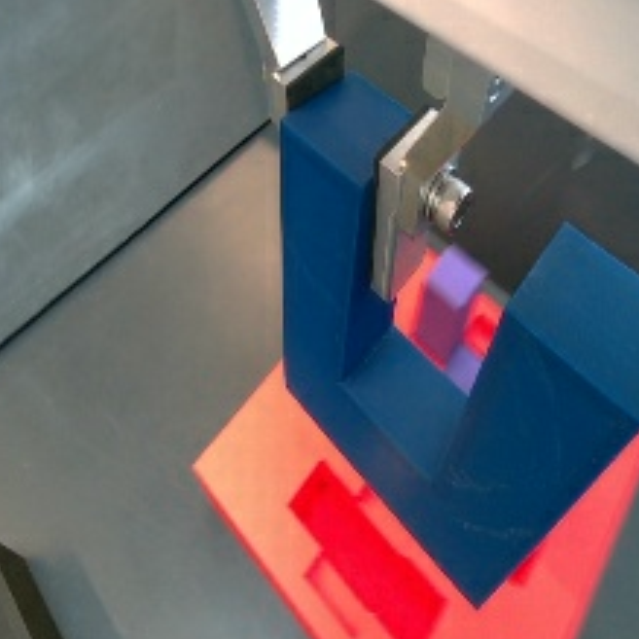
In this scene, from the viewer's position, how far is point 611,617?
12.37 inches

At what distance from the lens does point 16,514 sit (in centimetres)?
35.5

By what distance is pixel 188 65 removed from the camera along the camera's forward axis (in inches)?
19.78

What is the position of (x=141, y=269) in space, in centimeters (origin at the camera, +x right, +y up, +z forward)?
(-17.8, 3.7, 45.9)

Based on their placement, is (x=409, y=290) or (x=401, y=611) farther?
(x=409, y=290)

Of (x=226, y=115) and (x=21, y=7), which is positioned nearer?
(x=21, y=7)

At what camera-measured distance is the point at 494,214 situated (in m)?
0.42

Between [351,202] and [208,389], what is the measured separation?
0.30m

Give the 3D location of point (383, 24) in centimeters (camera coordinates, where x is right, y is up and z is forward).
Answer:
(6.0, 20.6, 42.1)

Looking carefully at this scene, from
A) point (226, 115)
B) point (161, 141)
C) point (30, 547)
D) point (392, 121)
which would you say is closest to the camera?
point (392, 121)

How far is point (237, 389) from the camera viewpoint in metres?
0.40

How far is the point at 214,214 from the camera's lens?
489mm

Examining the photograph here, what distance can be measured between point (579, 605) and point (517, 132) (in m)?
0.27

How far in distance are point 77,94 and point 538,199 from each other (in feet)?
1.44

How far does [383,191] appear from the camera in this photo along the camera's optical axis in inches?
4.64

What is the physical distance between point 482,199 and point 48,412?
41.3 centimetres

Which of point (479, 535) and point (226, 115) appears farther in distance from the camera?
point (226, 115)

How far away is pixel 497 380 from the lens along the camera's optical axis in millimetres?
111

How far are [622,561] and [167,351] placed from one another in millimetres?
391

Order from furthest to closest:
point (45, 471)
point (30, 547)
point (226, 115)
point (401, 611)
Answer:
point (226, 115), point (45, 471), point (30, 547), point (401, 611)

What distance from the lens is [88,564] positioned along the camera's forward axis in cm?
33.8

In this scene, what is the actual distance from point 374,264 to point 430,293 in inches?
7.39

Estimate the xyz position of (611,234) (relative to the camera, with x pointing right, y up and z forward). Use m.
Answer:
(0.232, 0.050, 0.355)
